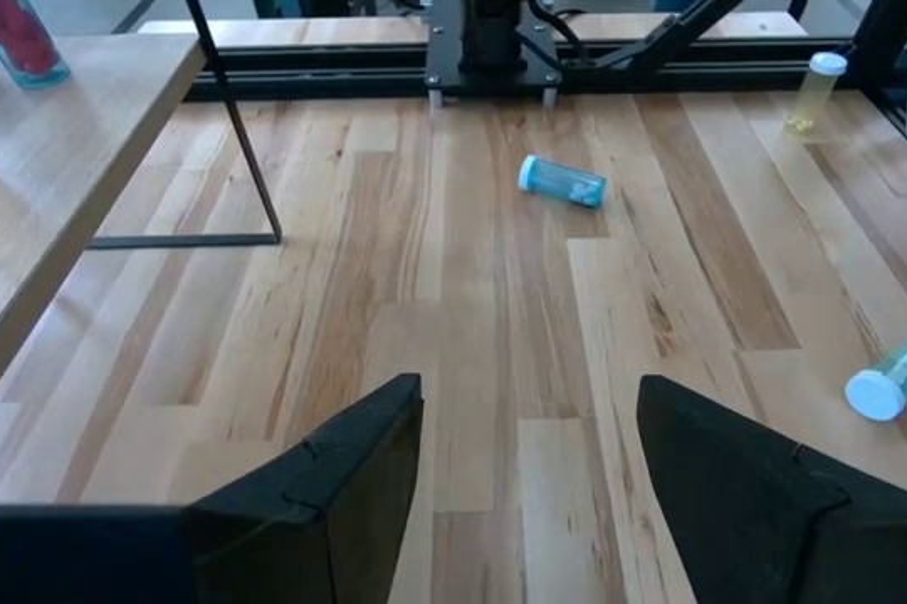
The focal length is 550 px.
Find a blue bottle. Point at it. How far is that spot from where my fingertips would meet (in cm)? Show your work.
Where the fingertips would meet: pixel (541, 401), depth ≈ 11.0 cm
Blue bottle: pixel (551, 178), depth ≈ 41.0 cm
Ahead = object depth - fingertip depth = 41.0 - 11.0 = 30.0 cm
Right of the fingertips ≈ 3.6 cm
Down from the fingertips ≈ -11.5 cm
Straight-line distance = √(ahead² + right² + down²) = √(30.0² + 3.6² + (-11.5)²) = 32.3 cm
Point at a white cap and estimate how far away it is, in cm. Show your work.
Location: (874, 391)
Edge pixels: (859, 411), (890, 381)
Size in pixels = √((890 - 859)² + (411 - 381)²) = 43 px
True size ≈ 2.4 cm
Depth = focal length · true size / size in pixels = 550 · 2.4 / 43 = 30.7 cm
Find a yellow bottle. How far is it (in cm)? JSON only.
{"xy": [828, 64], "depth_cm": 43.5}
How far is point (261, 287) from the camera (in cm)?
36.2
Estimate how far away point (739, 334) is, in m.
0.335
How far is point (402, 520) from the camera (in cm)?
9.1
